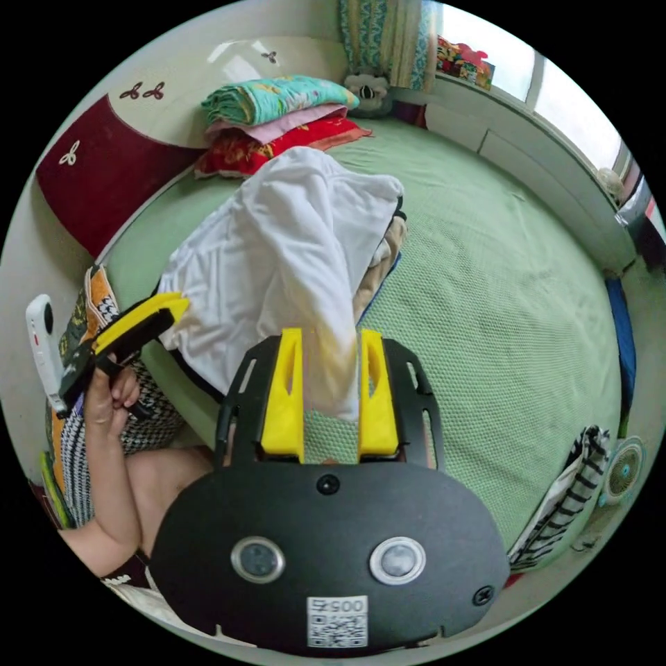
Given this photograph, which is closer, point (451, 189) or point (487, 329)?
point (487, 329)

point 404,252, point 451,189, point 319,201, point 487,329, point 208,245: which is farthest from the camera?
point 451,189

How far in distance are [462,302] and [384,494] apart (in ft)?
1.063

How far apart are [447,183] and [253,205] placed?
58.7cm

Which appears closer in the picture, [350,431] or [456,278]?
[350,431]

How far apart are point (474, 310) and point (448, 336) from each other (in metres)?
0.079

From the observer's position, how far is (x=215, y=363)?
0.213 m

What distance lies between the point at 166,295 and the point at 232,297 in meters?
0.100

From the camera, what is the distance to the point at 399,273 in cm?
29.4

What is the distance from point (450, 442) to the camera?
0.214m

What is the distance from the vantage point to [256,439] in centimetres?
6.1

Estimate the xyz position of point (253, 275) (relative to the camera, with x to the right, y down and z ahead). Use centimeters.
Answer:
(-9.0, -7.0, 20.8)

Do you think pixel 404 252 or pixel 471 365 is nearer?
pixel 471 365

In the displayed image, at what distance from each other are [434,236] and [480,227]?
0.170 m

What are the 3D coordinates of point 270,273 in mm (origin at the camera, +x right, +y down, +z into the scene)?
(-67, -70, 202)

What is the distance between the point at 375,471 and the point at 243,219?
287 millimetres

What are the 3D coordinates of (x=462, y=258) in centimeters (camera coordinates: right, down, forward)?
(25.4, -15.1, 30.9)

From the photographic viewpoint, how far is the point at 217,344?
21.2 centimetres

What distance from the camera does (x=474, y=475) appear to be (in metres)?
0.194

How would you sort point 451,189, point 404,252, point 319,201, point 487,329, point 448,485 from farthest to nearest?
point 451,189 → point 404,252 → point 487,329 → point 319,201 → point 448,485

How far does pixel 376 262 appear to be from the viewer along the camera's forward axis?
0.743 ft

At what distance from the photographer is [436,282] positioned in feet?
0.944

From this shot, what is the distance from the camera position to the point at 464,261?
30.7 cm
